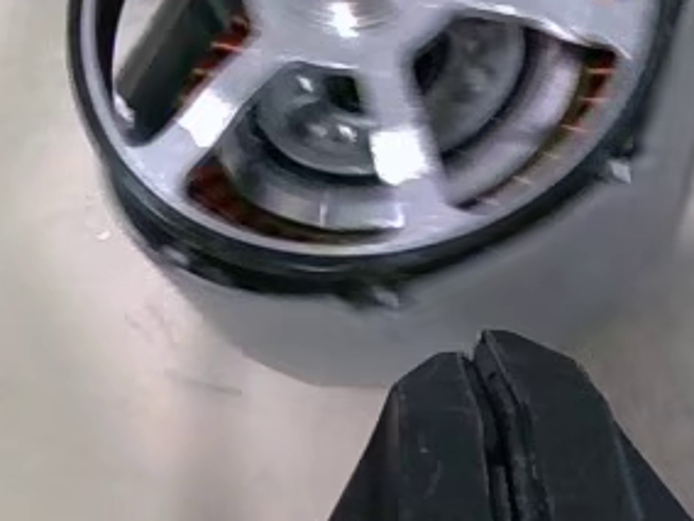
Q: Can you estimate how far point (431,465) is from the motor housing at (450,306)? A rough figure will do.
A: About 6 centimeters, straight-line.
Q: Can you estimate how far point (519,519) is from point (399,240)? A rough figure will do.
A: About 6 centimeters, straight-line.
Q: Can you estimate how far point (52,299) is from point (282,201)? A rough figure will do.
A: About 8 centimeters, straight-line.
Q: Can you estimate how far point (54,407) is from point (592,485)? A rough figure will do.
A: About 14 centimeters, straight-line.
Q: Which has the larger distance to the camera, point (282,201) or point (592,485)?
A: Point (282,201) is further.
